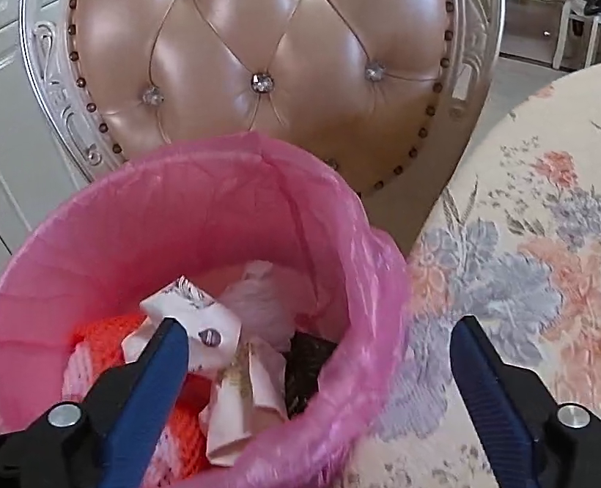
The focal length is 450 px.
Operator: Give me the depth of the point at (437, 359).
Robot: About 228 millimetres.
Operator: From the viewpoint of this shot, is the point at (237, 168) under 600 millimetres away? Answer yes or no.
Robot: Yes.
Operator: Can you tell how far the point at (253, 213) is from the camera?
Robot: About 324 millimetres.
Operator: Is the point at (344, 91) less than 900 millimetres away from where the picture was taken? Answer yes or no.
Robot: Yes.
